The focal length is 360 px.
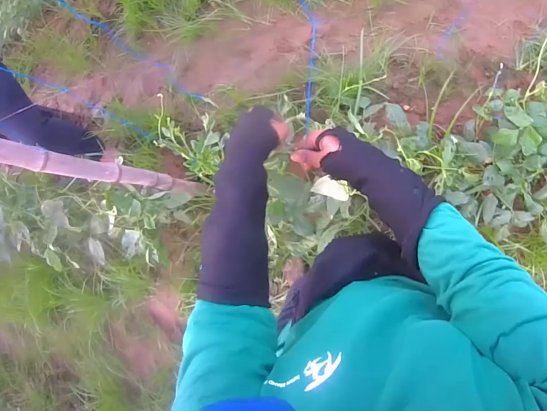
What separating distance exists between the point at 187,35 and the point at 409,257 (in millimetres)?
1445

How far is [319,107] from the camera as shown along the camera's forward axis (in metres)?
1.199

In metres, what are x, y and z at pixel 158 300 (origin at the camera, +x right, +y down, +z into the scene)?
(-0.515, 0.397, 1.477)

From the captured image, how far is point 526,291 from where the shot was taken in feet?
0.880

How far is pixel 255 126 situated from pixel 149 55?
4.456 ft

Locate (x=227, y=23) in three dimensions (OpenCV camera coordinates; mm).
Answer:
(-243, -768, 1436)

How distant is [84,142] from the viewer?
1.354 metres

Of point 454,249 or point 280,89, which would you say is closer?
point 454,249

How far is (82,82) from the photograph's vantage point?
1.666 meters

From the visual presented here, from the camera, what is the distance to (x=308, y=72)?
131.5 cm

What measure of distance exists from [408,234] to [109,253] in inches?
54.30

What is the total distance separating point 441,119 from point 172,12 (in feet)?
4.019

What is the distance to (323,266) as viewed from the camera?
1.634ft

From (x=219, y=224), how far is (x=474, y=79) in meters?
1.079

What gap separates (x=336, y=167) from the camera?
46.3cm

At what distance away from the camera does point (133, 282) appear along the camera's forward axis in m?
1.399

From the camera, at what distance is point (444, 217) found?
36.4 cm

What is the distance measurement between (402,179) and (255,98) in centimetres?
96.4

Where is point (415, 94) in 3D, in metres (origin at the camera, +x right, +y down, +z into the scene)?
(0.487, -0.393, 1.165)
